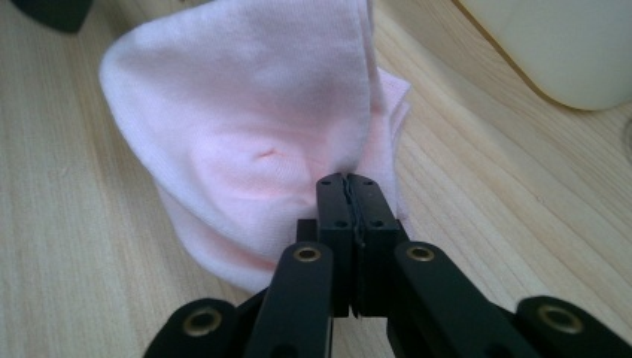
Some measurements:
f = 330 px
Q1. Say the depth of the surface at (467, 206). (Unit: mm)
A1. 126 mm.

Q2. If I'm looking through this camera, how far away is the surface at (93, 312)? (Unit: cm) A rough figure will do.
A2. 10 cm.

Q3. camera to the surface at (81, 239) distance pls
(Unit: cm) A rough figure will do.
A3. 11 cm.

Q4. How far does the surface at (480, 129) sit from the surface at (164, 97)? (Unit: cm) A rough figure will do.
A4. 13 cm.

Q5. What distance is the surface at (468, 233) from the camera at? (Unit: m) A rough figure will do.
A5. 0.12 m.

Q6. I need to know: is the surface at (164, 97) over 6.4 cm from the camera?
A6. Yep.

